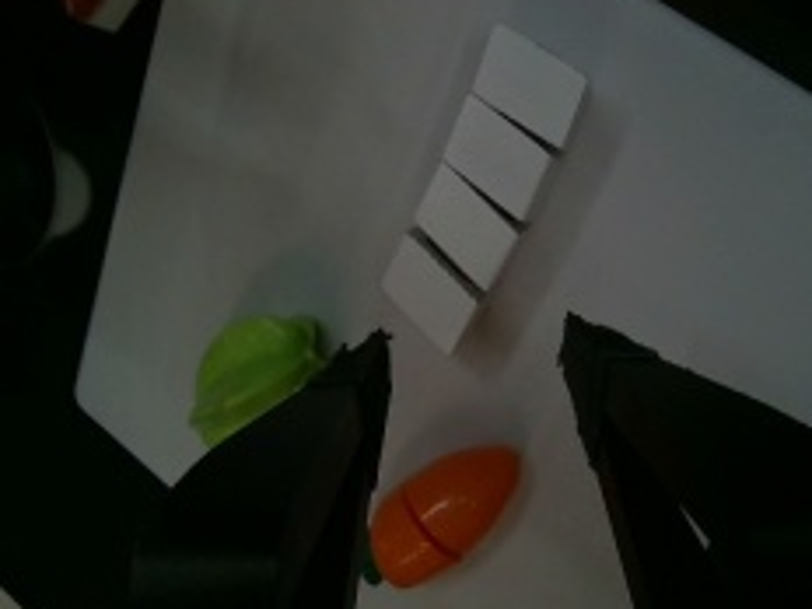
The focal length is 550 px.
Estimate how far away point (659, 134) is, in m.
0.220
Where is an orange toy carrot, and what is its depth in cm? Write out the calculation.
Pixel: (449, 512)
Endpoints: (374, 559), (519, 462)
Size in pixels = sqrt((519 - 374)**2 + (559 - 462)**2) = 174 px
Physical size ~ 7.3 cm
Depth = focal length * physical size / size in pixels = 550 * 7.3 / 174 = 23.1 cm
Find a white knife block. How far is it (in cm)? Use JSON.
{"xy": [488, 183], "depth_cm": 20.4}
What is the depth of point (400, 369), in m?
0.265
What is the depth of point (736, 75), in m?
0.210
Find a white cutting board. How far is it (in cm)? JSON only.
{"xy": [740, 225], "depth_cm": 21.5}
